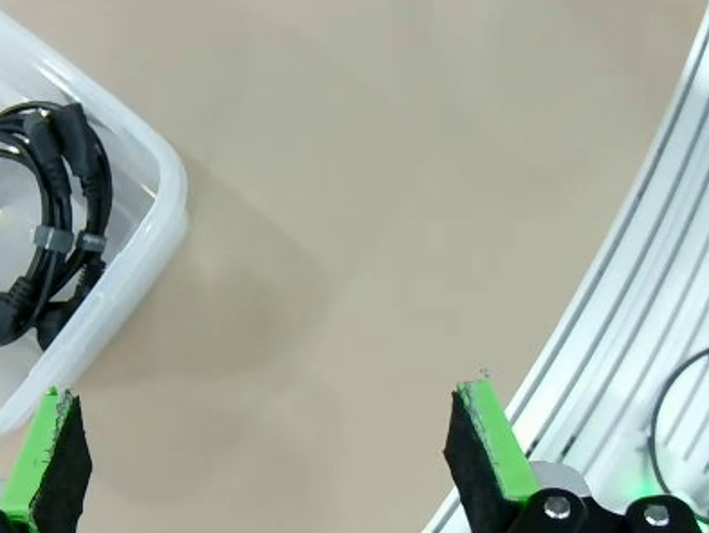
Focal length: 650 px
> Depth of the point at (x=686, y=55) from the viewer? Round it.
47 centimeters
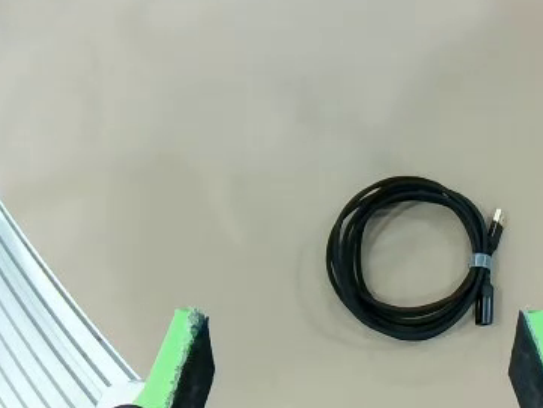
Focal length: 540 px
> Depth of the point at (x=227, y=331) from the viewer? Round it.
46 centimeters
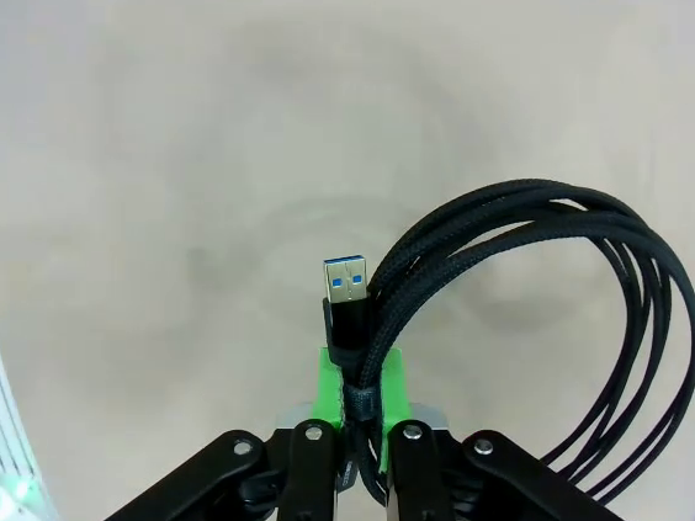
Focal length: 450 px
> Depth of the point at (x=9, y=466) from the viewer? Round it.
43 centimeters
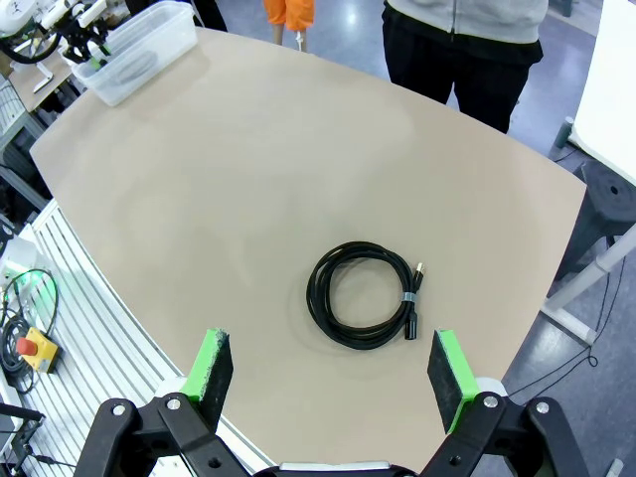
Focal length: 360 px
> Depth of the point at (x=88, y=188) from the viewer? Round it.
63 centimeters
